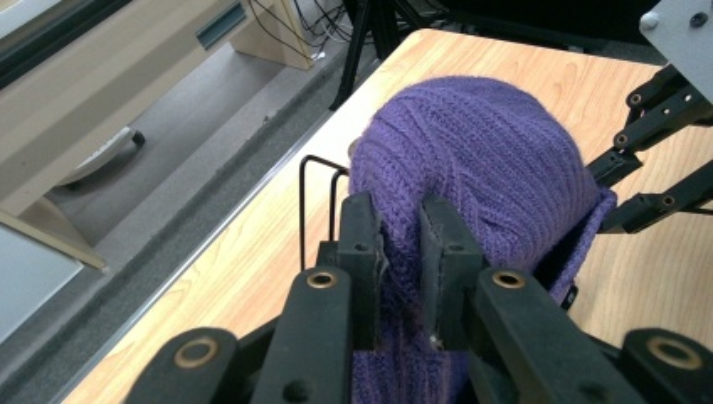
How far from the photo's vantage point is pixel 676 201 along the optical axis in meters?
0.185

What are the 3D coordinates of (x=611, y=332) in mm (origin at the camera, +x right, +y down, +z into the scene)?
(196, 100, 279)

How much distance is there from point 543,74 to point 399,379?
0.461m

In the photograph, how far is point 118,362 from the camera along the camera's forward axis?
0.378 m

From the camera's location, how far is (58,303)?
4.055ft

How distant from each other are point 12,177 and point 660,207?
1.389m

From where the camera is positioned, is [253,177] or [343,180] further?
[253,177]

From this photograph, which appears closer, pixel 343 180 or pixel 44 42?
pixel 343 180

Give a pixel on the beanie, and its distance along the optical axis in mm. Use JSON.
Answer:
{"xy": [488, 143], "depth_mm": 115}

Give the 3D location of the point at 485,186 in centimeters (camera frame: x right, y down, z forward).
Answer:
(4.1, -0.5, 11.6)

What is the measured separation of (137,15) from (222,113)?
564mm

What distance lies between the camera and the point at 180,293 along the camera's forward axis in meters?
0.406

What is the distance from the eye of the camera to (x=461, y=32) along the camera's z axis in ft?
5.082

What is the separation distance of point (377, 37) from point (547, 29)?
634 millimetres

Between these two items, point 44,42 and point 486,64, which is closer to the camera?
point 486,64

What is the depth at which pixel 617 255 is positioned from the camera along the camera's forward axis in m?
0.309

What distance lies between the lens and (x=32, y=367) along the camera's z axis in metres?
1.121

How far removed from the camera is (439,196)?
0.338 feet
